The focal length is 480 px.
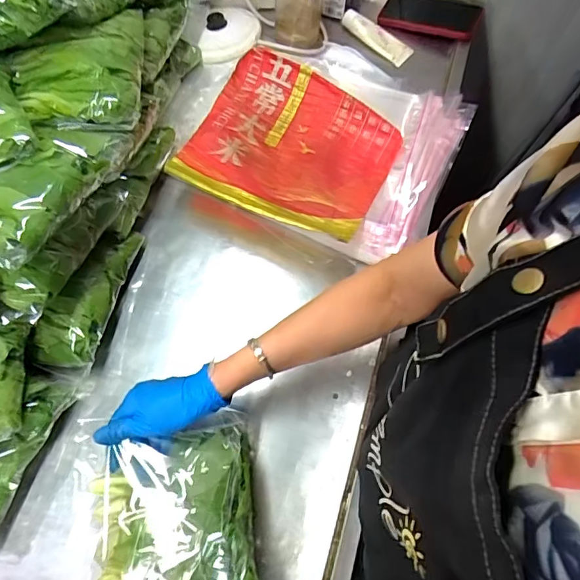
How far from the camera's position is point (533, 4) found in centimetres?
89.6

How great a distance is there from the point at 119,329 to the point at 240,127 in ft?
1.14

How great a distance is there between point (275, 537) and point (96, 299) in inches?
13.84

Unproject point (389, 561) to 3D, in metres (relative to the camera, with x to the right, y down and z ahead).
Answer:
(0.085, 0.232, 0.424)

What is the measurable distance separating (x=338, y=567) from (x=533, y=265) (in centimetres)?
40.2

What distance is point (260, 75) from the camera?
0.73 meters

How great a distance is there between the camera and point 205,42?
2.647ft

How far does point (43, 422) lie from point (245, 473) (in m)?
0.24

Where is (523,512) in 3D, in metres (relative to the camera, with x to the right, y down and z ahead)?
(0.111, 0.105, 0.237)

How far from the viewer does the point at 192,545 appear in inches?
17.61

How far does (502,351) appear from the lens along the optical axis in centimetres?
26.6

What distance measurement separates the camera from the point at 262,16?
886mm

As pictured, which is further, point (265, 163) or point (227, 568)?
point (265, 163)

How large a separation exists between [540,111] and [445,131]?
594 mm

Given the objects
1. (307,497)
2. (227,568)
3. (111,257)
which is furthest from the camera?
(111,257)

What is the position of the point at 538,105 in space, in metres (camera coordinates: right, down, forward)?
(0.577, -0.431, 1.123)

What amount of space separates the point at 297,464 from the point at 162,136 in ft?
1.65

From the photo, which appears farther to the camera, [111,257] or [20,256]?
[111,257]

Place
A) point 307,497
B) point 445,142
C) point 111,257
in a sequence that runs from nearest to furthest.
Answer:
point 307,497 < point 111,257 < point 445,142

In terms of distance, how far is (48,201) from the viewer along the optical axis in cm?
47.3

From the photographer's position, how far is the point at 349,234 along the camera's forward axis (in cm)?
63.1

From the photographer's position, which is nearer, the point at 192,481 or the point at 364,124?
the point at 192,481

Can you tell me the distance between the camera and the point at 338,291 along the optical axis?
0.48 metres
